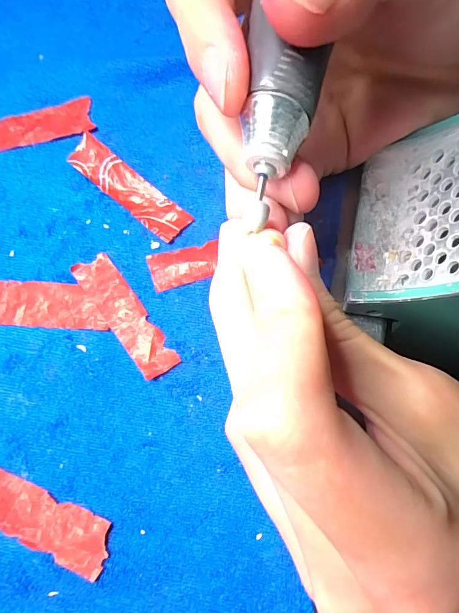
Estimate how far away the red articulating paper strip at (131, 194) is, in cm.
16.6
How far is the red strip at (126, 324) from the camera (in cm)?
15.7
